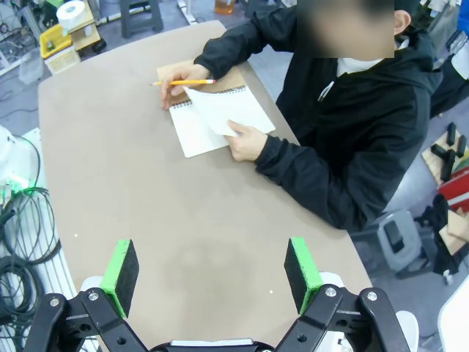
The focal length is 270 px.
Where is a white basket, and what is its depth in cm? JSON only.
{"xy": [67, 58], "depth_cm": 150.1}
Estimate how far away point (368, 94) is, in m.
0.478
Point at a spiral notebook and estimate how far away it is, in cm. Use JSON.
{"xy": [201, 117], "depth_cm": 61.1}
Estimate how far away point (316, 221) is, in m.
0.561
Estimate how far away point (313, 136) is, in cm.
66.9
